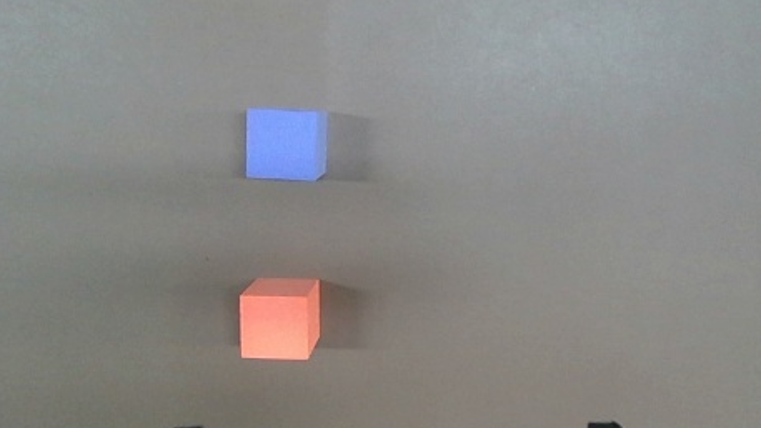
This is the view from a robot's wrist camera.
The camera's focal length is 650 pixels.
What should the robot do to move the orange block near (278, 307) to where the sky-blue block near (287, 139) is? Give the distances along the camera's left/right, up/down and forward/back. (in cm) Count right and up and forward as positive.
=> (+1.3, +15.0, -2.3)
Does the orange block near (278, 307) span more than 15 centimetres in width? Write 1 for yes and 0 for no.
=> 0
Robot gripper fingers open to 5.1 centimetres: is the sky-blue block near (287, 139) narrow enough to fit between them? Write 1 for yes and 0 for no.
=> 0
